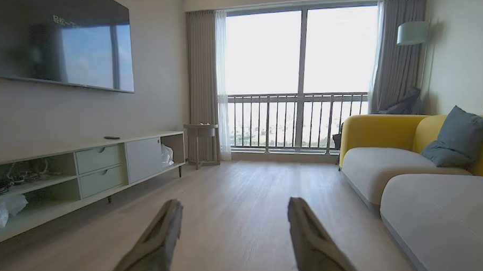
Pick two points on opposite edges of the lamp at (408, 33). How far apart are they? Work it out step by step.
Physical size ≈ 31.8 cm
Endpoints: (397, 34), (428, 32)
Size in pixels = √((428 − 397)² + (34 − 32)²) = 31 px
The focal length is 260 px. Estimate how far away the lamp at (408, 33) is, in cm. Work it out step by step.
Distance = focal length × physical size ÷ size in pixels = 260 × 31.8 ÷ 31 = 266.7 cm
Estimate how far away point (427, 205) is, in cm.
101.5
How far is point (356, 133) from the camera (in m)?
2.588
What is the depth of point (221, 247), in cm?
136.4
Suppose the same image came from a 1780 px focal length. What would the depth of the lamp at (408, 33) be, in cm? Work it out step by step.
Distance = focal length × physical size ÷ size in pixels = 1780 × 31.8 ÷ 31 = 1825.9 cm
